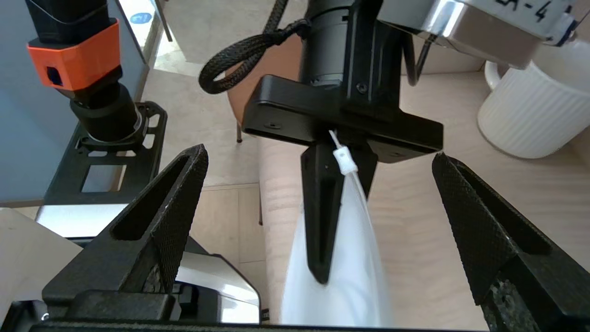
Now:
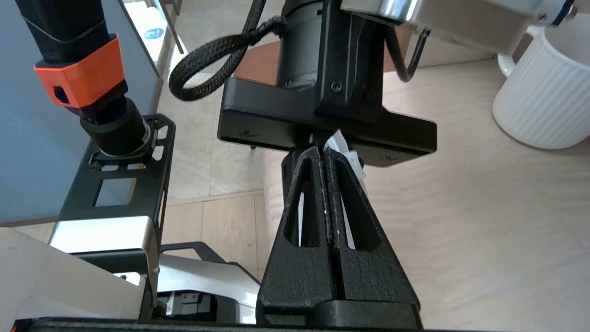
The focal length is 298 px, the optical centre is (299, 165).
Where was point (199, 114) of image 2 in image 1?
[185, 104]
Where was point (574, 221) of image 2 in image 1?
[543, 224]
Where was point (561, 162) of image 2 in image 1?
[535, 170]
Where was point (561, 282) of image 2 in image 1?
hidden
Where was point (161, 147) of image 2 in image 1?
[152, 136]
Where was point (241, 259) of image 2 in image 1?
[223, 252]
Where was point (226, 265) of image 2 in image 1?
[209, 257]
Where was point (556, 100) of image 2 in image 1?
[535, 113]
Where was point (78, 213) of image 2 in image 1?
[65, 198]
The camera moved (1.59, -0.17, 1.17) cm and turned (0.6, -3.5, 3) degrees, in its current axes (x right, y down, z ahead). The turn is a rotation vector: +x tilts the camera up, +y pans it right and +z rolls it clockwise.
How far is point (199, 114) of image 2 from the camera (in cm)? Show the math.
In image 1: (185, 104)
Lens distortion: small
Corrected for the turn = (185, 104) rotated by (-0.6, 3.5, -3) degrees = (203, 114)
Disparity in x = 203 - 199 = 4 px, too small to triangulate
Depth by eye ≈ 150.9 cm
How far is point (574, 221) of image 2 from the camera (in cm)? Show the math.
In image 1: (543, 224)
Lens distortion: small
Corrected for the turn = (543, 224) rotated by (-0.6, 3.5, -3) degrees = (579, 217)
Disparity in x = 579 - 574 = 5 px, too small to triangulate
Depth by eye ≈ 26.2 cm
